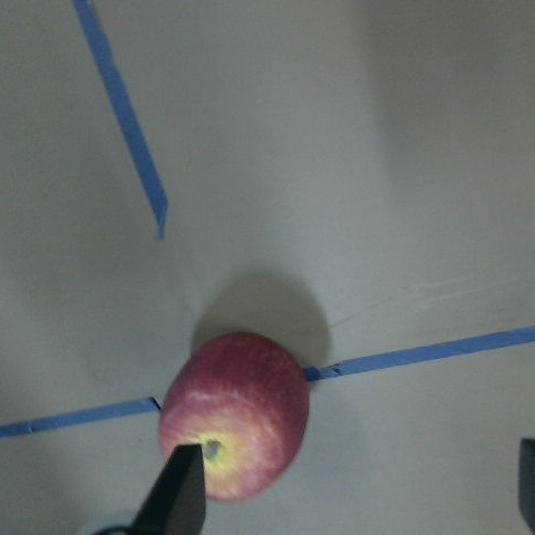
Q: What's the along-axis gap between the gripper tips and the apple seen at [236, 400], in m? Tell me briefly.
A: The gripper's remaining advance to be level with the apple seen at [236, 400] is 0.081 m.
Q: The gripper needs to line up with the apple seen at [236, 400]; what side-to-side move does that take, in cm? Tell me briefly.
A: Taken left-right from the claw, the apple seen at [236, 400] is located 5.1 cm left.
